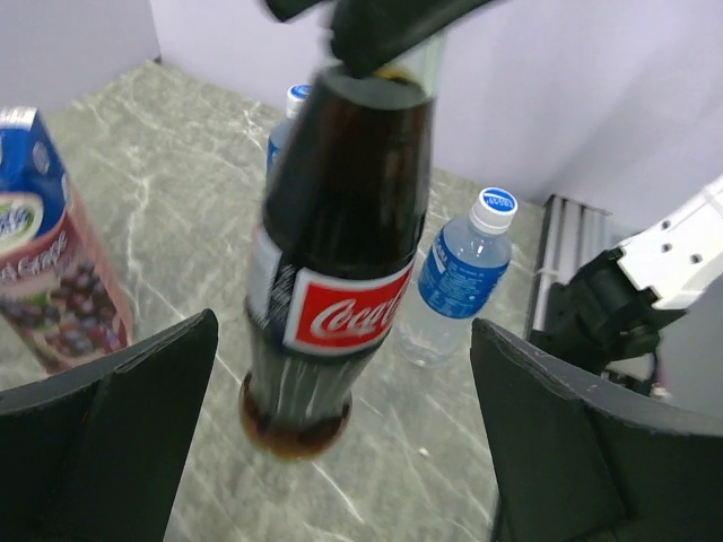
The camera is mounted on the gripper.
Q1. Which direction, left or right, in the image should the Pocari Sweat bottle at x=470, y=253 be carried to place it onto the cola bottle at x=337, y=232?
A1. Left

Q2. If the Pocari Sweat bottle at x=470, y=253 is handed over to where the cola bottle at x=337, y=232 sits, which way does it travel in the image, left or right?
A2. Left

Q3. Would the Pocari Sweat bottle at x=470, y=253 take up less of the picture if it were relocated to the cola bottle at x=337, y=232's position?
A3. No

